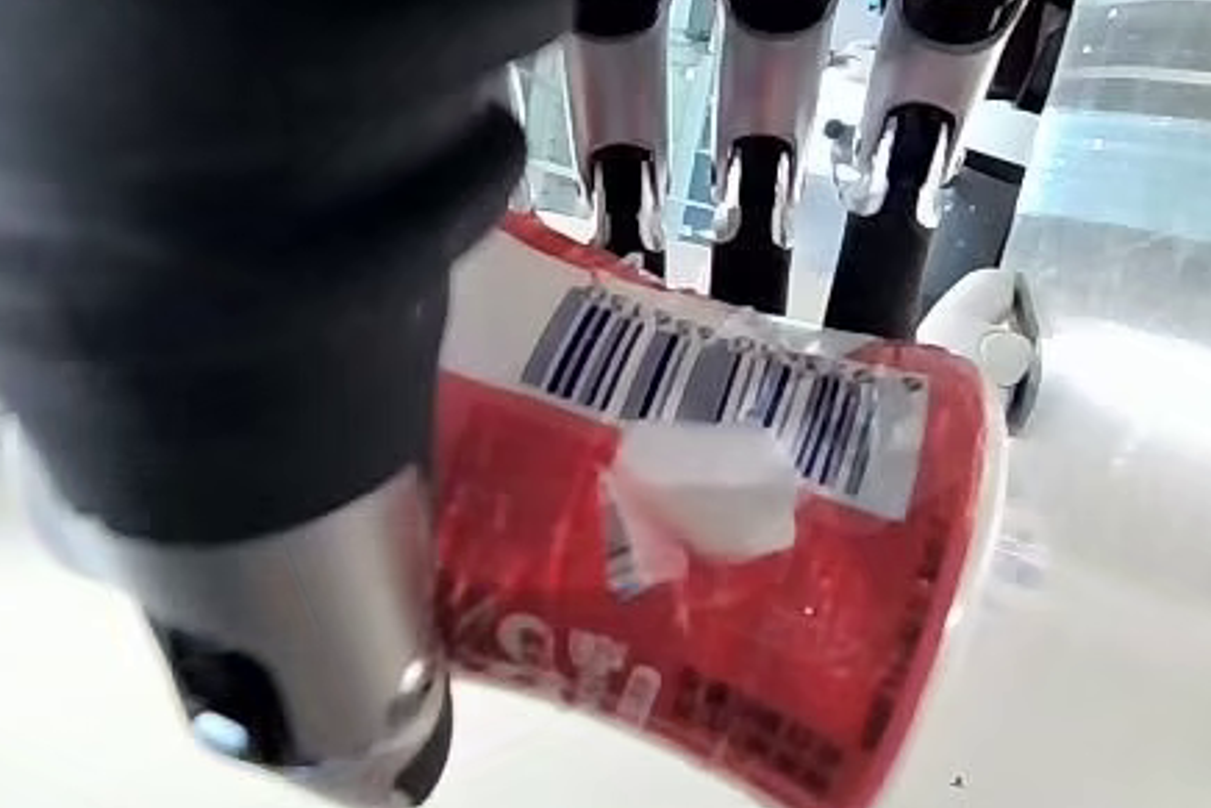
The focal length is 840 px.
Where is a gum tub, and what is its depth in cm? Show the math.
Location: (723, 540)
Edge pixels: (622, 726), (751, 315)
Size in pixels = sqrt((751 - 622)^2 + (726 - 315)^2) = 431 px
Real size: about 4.9 cm
Depth = focal length * real size / size in pixels = 840 * 4.9 / 431 = 9.5 cm
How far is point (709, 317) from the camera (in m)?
0.105
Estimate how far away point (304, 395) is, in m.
0.060
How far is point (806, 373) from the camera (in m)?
0.100
